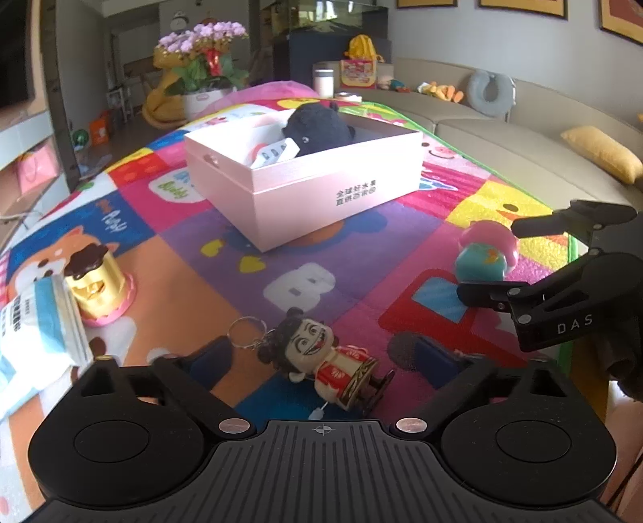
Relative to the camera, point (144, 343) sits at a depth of 15.8 cm.
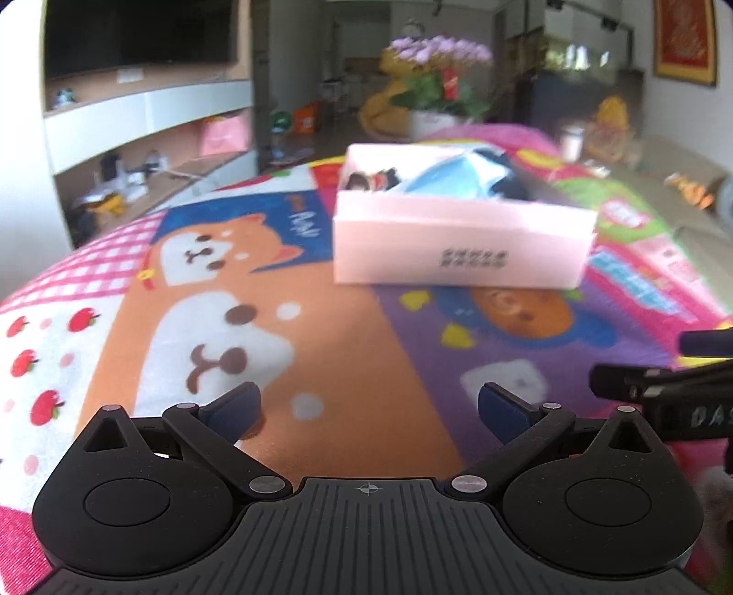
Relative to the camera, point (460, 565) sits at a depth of 3.9 cm.
